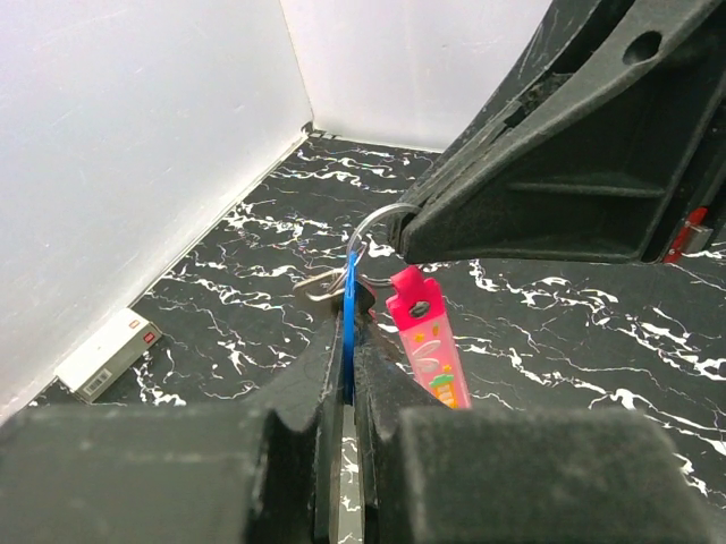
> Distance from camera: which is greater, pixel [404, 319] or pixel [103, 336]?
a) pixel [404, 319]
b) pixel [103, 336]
b
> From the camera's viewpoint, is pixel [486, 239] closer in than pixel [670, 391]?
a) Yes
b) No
a
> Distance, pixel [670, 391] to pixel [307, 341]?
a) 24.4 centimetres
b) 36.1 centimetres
b
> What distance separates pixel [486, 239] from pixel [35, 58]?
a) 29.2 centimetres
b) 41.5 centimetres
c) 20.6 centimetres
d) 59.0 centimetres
d
